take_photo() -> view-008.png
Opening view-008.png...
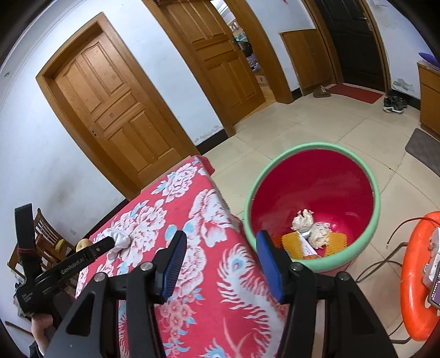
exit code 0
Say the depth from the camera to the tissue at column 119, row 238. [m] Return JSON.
{"value_m": 0.320}
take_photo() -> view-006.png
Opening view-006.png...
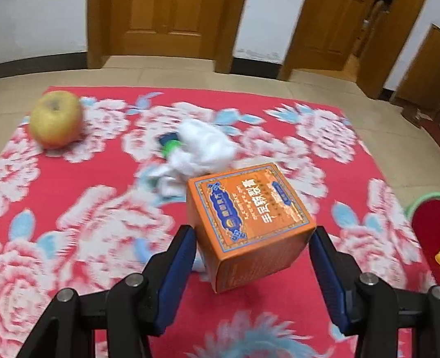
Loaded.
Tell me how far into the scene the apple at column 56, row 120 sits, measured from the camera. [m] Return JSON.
{"value_m": 0.230}
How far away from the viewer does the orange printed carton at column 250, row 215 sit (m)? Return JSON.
{"value_m": 0.109}
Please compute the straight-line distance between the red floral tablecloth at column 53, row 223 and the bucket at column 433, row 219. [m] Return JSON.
{"value_m": 0.611}
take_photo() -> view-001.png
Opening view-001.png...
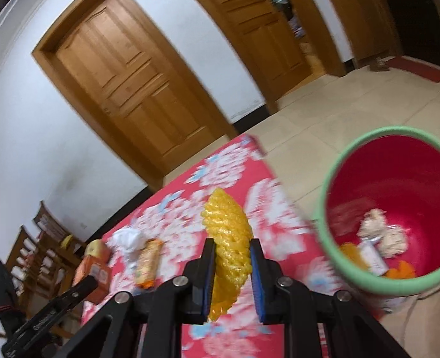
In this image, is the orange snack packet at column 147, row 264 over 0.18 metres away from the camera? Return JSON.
{"value": true}
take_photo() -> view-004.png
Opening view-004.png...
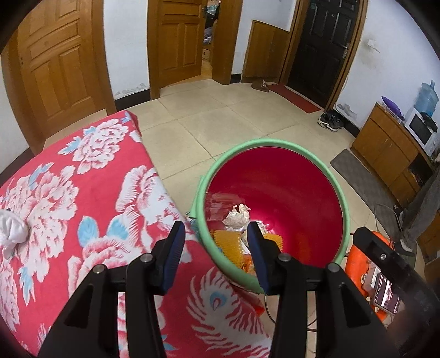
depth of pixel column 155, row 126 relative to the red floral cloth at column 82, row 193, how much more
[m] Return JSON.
{"value_m": 0.992}
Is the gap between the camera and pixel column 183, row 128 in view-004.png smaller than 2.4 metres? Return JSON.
{"value": true}
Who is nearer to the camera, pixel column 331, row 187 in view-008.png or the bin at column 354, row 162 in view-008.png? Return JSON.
{"value": "bin at column 354, row 162 in view-008.png"}
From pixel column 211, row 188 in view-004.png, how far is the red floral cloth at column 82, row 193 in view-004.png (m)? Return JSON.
{"value_m": 0.191}
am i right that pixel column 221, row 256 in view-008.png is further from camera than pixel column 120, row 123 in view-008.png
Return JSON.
{"value": false}
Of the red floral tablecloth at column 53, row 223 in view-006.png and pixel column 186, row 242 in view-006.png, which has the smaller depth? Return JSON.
{"value": "pixel column 186, row 242 in view-006.png"}
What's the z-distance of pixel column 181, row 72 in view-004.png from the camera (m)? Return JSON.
{"value_m": 1.689}
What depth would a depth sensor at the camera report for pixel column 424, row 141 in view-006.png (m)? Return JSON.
{"value_m": 1.542}
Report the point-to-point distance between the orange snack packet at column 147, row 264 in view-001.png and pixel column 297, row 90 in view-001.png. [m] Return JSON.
{"value_m": 2.033}
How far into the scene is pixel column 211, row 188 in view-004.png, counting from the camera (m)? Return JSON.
{"value_m": 0.261}
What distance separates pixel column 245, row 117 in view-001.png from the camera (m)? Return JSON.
{"value_m": 1.643}
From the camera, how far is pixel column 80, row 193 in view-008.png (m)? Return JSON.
{"value_m": 1.475}
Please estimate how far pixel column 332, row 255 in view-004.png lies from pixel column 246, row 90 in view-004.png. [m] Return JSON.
{"value_m": 1.967}
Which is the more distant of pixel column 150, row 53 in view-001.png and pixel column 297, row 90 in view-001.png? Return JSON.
{"value": "pixel column 297, row 90 in view-001.png"}
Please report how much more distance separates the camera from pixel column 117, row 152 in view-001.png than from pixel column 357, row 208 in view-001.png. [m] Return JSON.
{"value_m": 1.282}
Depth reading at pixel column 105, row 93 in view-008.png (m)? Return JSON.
{"value_m": 1.231}
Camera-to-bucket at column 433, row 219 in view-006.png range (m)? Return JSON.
{"value_m": 0.368}
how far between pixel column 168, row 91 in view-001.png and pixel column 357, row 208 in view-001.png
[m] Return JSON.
{"value_m": 1.699}
